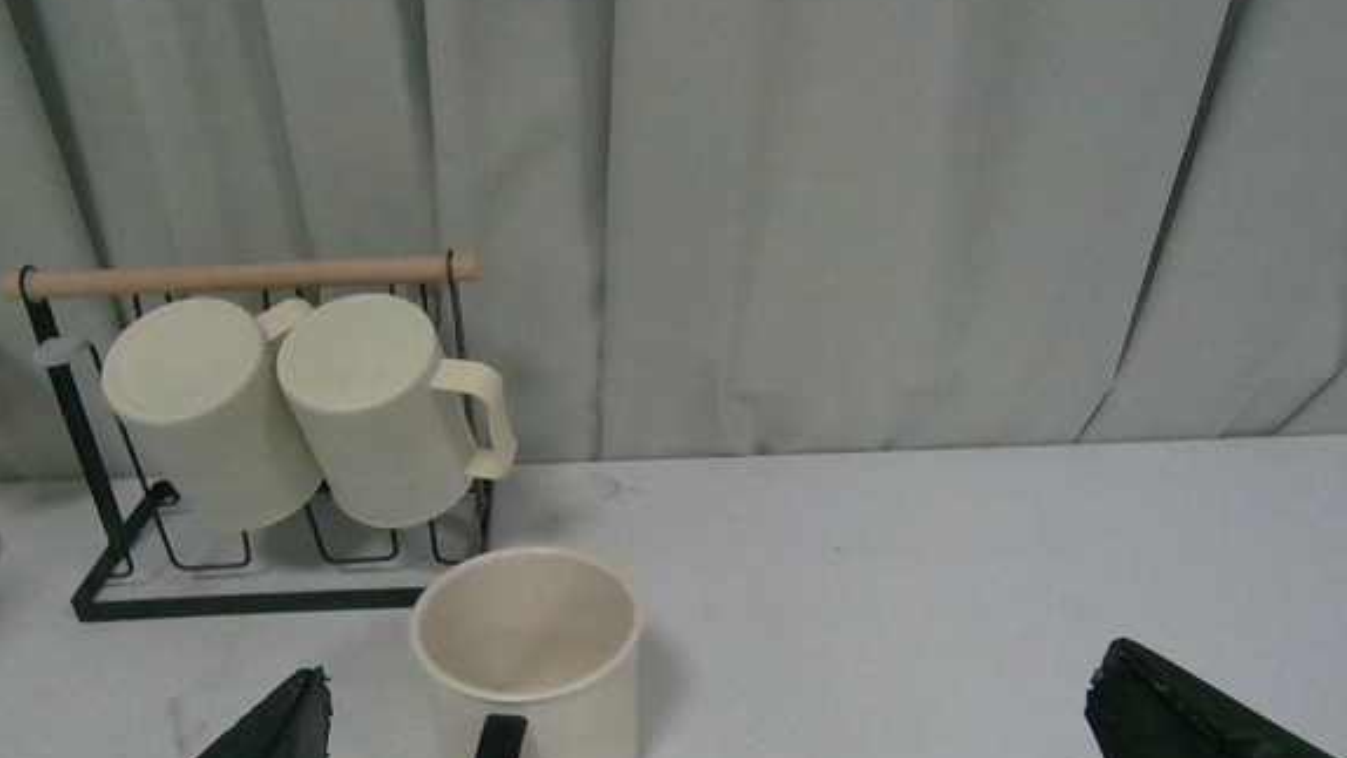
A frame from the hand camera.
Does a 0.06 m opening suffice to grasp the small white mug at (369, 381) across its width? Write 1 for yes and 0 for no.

0

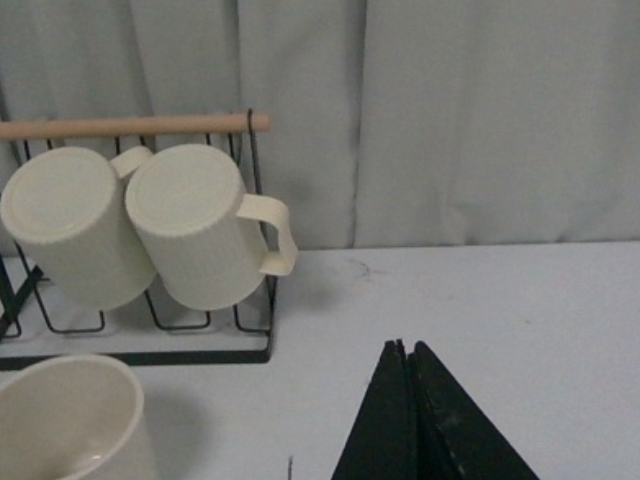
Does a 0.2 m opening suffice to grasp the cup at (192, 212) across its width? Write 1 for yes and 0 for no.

1

